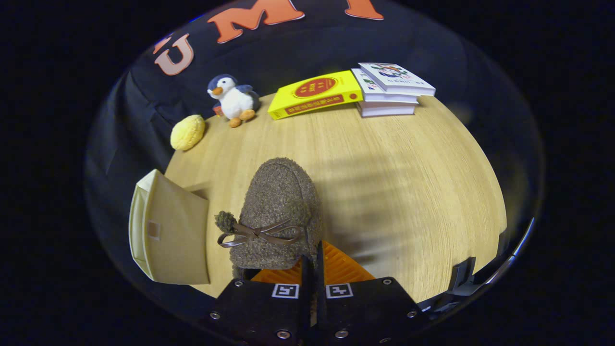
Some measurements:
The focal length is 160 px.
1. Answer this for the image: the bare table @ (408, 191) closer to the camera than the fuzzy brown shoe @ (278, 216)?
nope
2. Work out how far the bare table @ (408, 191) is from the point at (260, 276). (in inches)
Around 10.3in, point to point.
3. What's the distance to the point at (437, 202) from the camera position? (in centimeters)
It's about 21.5cm away.
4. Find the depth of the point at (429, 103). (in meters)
0.343m, roughly.
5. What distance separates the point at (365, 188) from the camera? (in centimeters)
Its depth is about 26.3cm.
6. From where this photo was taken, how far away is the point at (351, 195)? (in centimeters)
Around 26.2cm.
